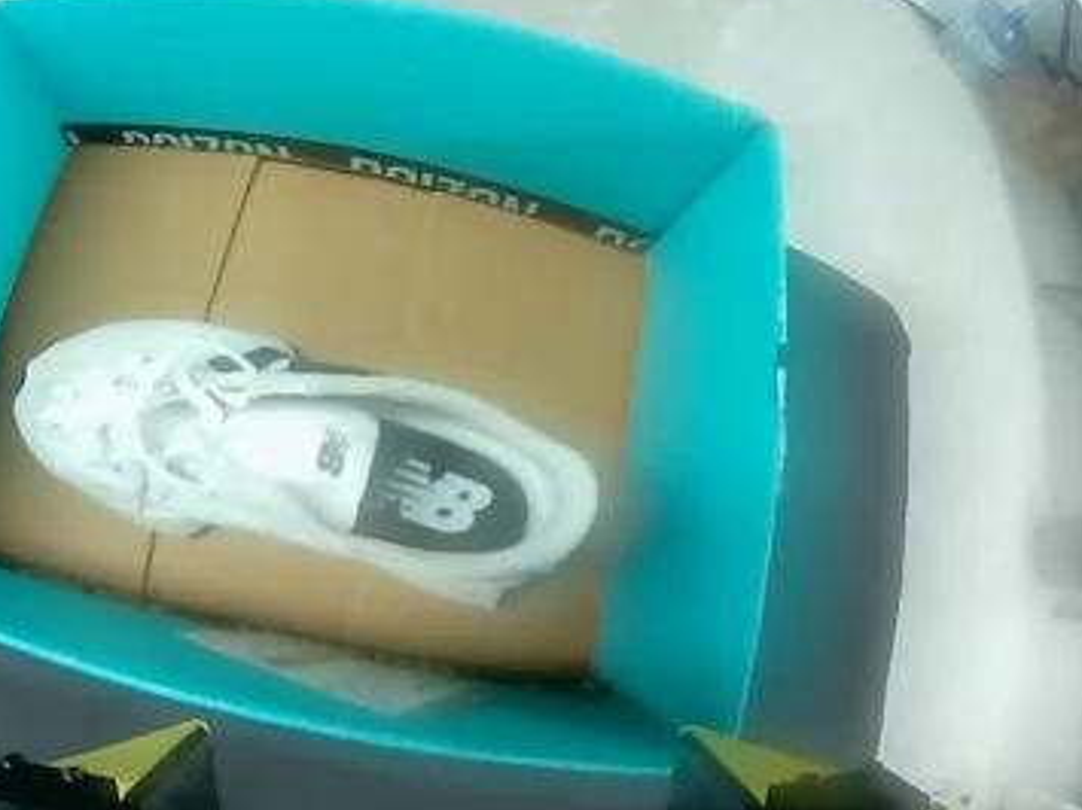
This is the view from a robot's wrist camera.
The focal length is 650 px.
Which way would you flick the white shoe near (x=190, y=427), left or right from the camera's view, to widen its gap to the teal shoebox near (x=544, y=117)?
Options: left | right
left
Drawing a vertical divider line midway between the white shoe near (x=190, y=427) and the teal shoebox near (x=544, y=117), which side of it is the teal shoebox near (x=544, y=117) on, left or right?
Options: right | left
right
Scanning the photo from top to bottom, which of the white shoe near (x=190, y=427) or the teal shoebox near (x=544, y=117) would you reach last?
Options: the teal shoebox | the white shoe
the white shoe
